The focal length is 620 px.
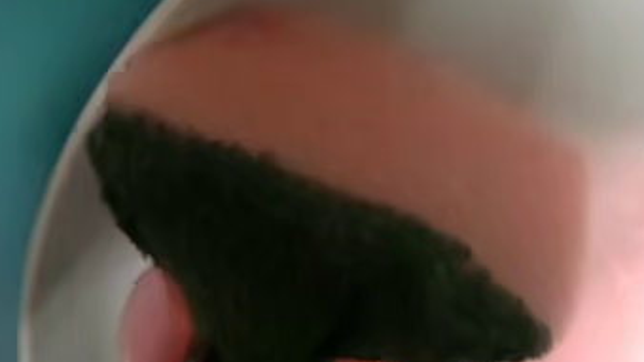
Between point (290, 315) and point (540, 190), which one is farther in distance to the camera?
point (540, 190)

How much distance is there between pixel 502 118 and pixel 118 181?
5.4cm

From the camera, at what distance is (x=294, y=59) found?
8.3 centimetres

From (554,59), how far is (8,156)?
0.084 metres

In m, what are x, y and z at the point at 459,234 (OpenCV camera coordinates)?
(0.019, 0.007, 0.091)

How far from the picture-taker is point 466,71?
88 millimetres

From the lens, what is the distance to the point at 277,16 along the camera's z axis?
81mm

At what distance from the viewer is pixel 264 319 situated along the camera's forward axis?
0.072 m

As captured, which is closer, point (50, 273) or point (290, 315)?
point (290, 315)

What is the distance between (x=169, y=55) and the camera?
0.263ft

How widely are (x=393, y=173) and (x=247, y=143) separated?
2.1 cm

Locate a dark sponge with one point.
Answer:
(298, 254)

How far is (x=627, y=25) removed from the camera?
0.083 m

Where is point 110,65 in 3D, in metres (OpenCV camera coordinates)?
(-0.031, -0.017, 0.086)

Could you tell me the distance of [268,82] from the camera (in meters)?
0.083

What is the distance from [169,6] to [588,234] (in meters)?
0.070

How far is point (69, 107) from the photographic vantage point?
0.297 feet
